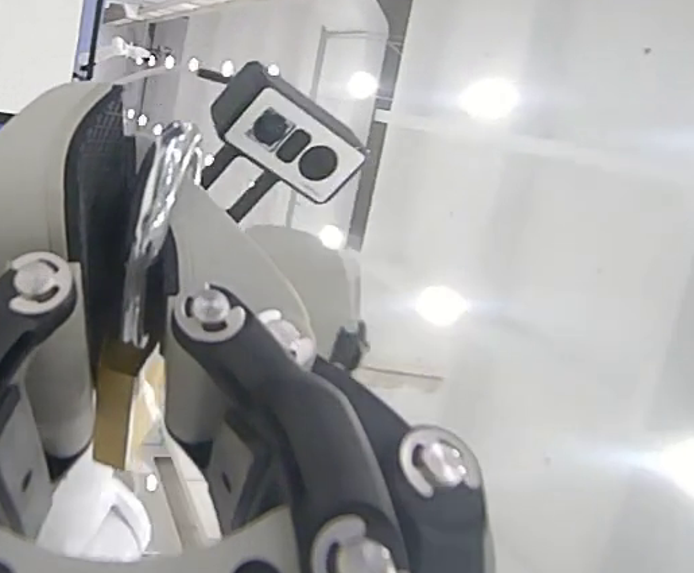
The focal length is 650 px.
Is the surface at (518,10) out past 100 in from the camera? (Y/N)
Y
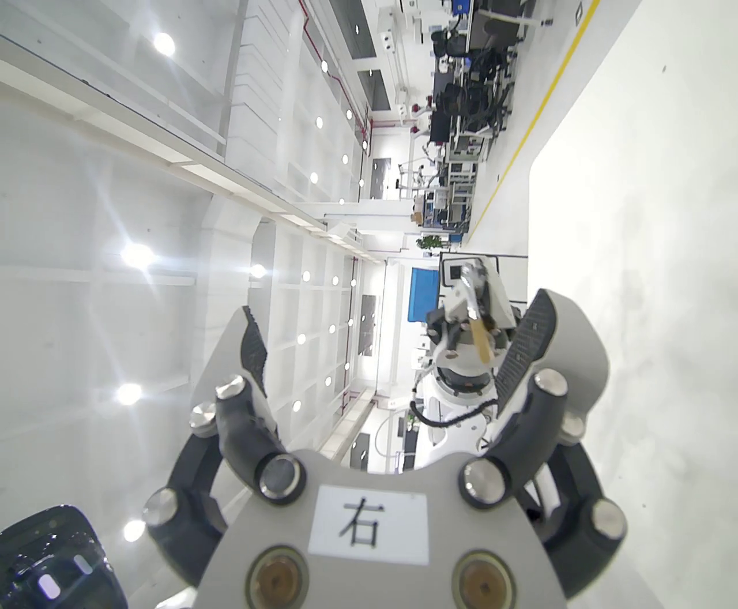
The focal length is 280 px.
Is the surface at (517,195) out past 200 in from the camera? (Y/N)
N
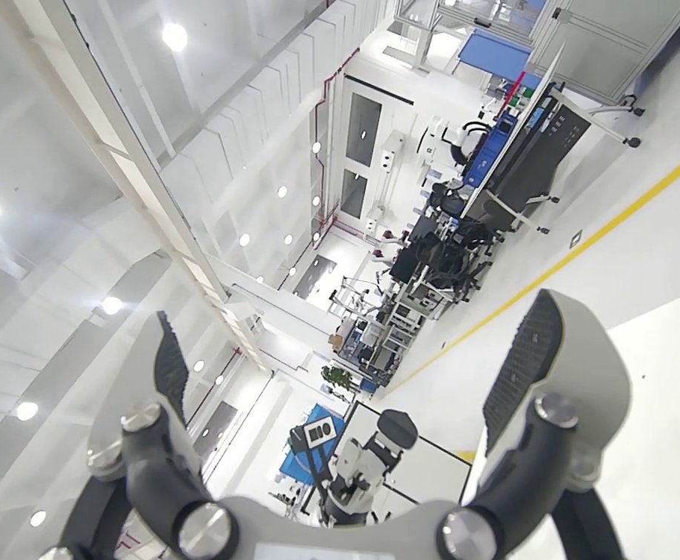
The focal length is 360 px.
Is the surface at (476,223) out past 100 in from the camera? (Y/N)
Y
